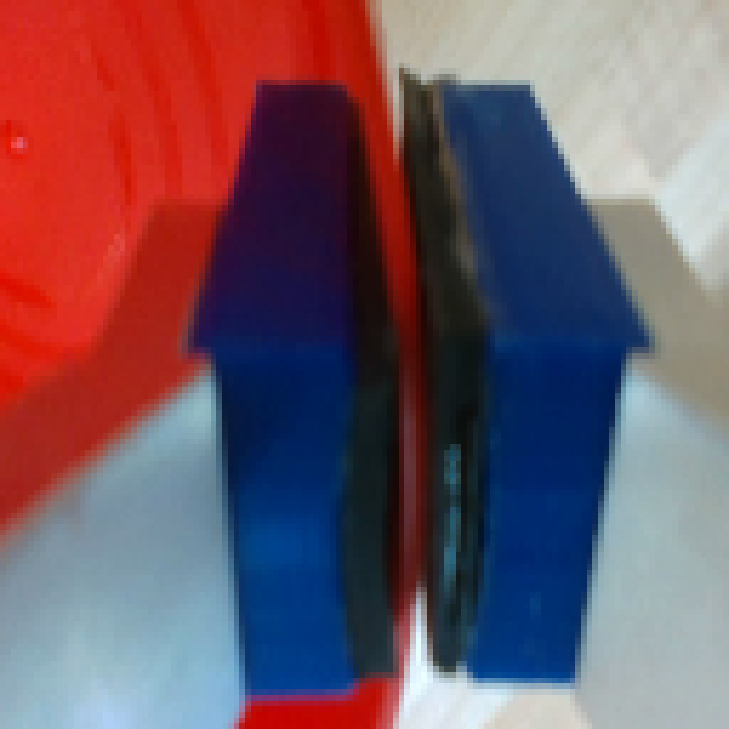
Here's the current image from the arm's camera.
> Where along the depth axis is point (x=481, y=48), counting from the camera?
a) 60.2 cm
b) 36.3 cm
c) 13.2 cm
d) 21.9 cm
d) 21.9 cm
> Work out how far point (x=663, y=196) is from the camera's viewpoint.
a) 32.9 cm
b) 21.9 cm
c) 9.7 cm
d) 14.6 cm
b) 21.9 cm
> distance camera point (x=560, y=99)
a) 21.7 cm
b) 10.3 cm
a) 21.7 cm
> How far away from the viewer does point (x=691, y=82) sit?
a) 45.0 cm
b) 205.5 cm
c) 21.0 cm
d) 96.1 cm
c) 21.0 cm
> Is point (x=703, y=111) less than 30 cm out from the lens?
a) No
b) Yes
b) Yes
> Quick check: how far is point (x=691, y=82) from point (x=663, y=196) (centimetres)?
2.6 cm.
